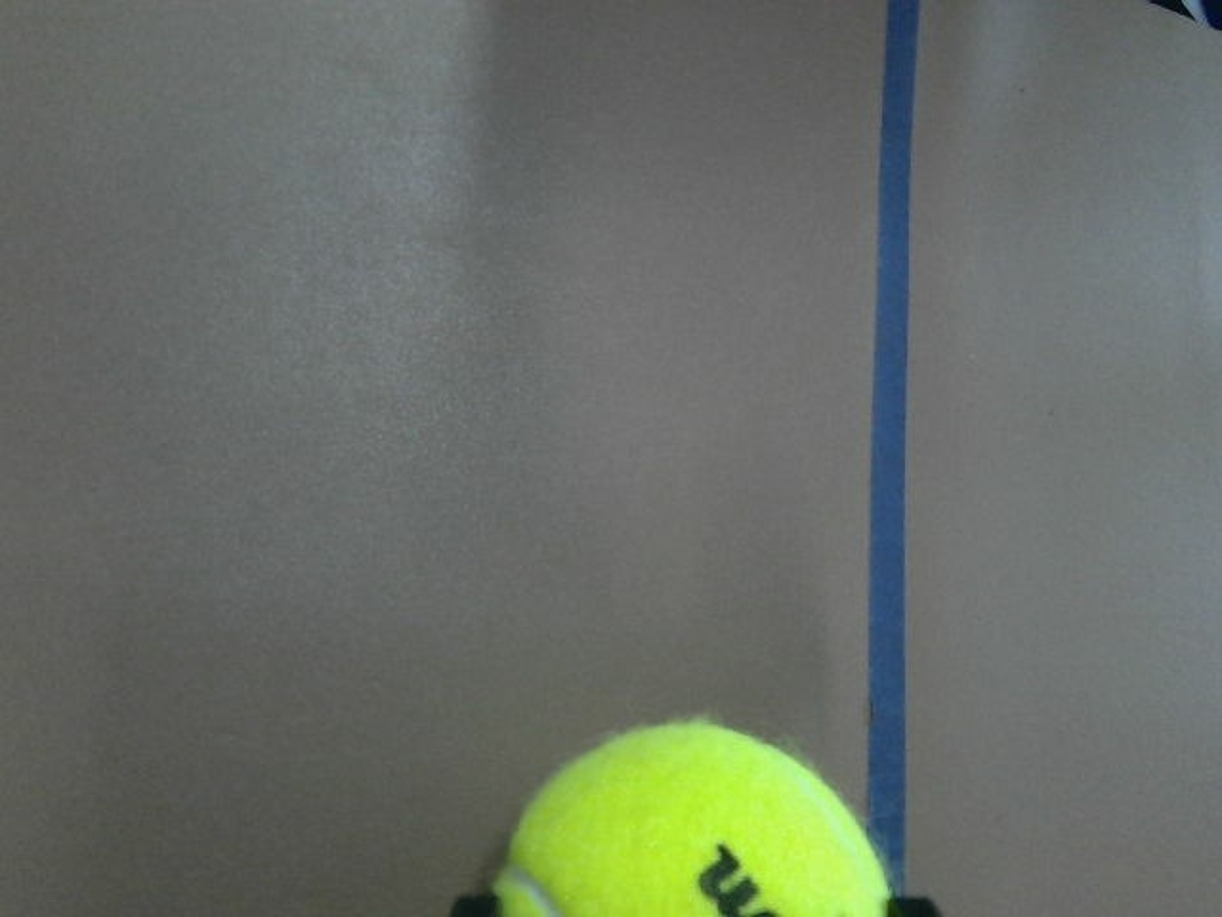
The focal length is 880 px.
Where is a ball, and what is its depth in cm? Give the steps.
Pixel: (680, 820)
Opposite edges: (522, 818), (854, 818)
Size in the image = 854 − 522 = 332 px
True size ≈ 5.5 cm
Distance = focal length × true size ÷ size in the image = 880 × 5.5 ÷ 332 = 14.6 cm
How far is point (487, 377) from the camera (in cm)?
19.7
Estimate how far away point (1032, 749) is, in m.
0.217
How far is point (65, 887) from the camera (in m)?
0.150
